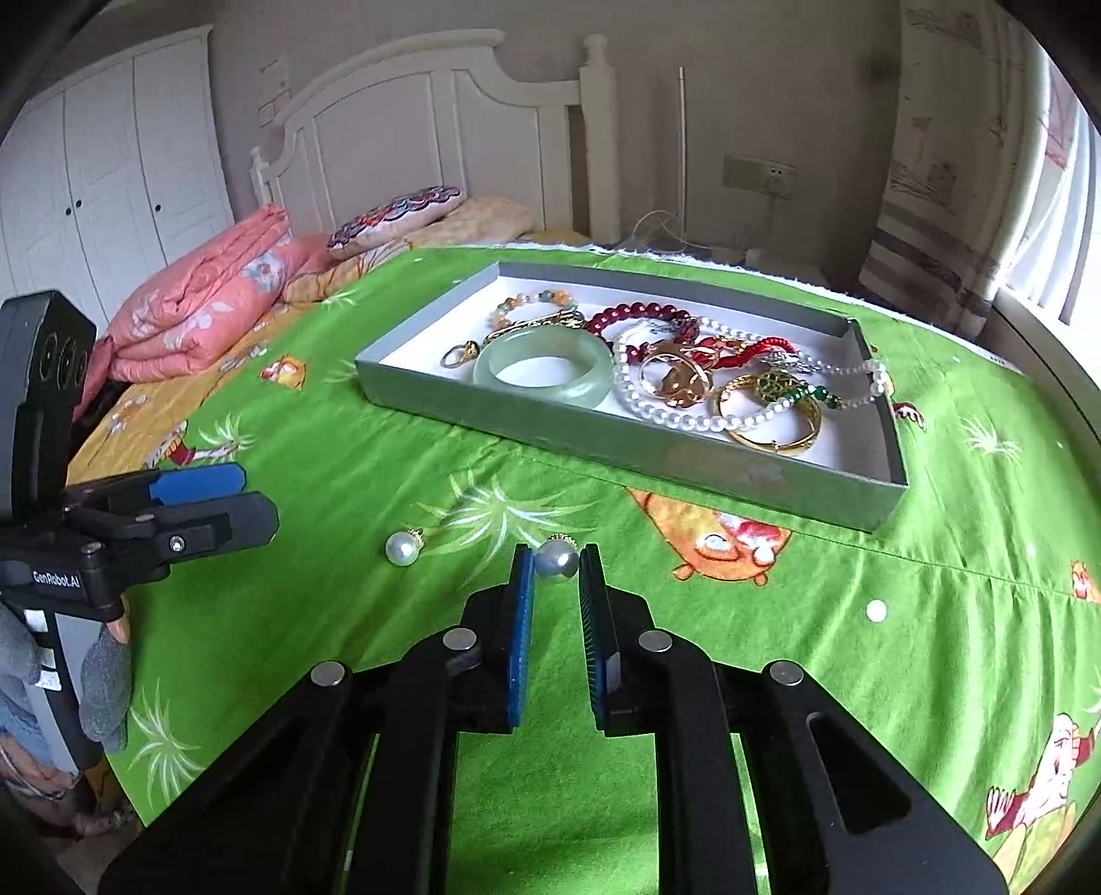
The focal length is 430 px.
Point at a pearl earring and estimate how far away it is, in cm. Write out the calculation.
Location: (556, 560)
Opposite edges: (534, 558), (579, 558)
Size in pixels = 579 - 534 = 45 px
Actual size ≈ 1.2 cm
Depth = focal length × actual size / size in pixels = 430 × 1.2 / 45 = 11.5 cm
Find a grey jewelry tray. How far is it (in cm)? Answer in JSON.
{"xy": [661, 451], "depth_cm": 17.1}
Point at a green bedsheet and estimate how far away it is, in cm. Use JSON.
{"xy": [861, 689], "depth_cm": 10.4}
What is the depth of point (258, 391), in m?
0.273
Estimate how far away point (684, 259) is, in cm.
39.1
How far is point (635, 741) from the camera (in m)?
0.108
